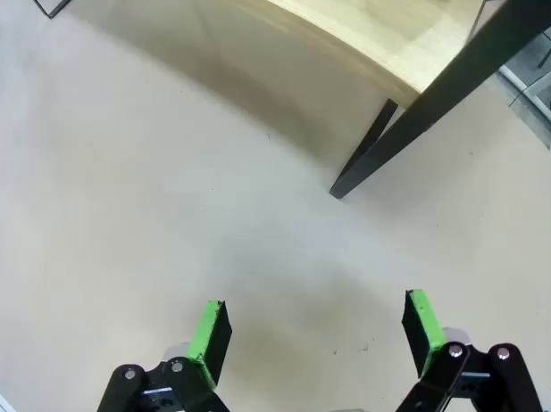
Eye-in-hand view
### How far off is pixel [291, 184] from whoever took this picture?
23.9 cm

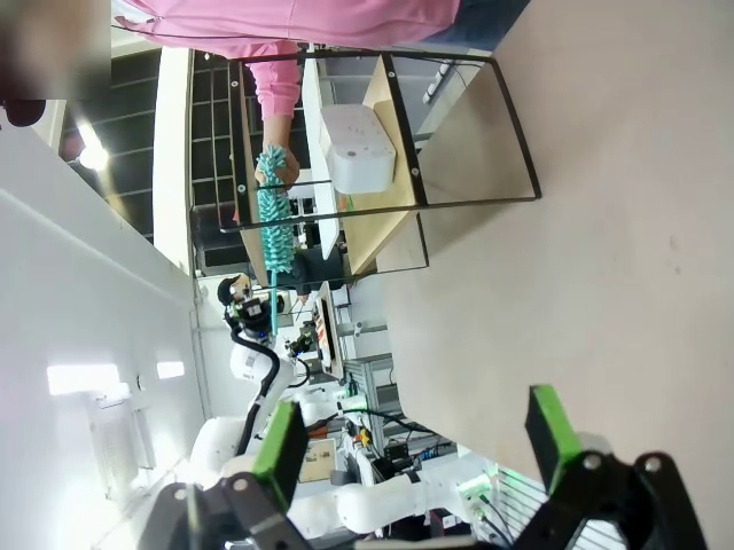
### How far off is pixel [649, 408] from whoever took this picture?
31.2 cm

